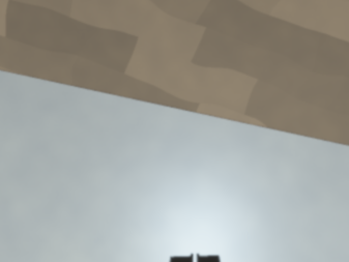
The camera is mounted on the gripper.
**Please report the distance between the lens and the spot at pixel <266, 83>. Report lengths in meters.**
Roughly 0.214m

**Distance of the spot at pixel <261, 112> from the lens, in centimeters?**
Roughly 21.9cm

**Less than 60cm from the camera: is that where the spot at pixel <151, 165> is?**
Yes

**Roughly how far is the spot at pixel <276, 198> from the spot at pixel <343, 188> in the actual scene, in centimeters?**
Roughly 3.6cm

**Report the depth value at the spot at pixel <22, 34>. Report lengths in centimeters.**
Roughly 20.5cm

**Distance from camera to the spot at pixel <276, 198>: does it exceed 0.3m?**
No

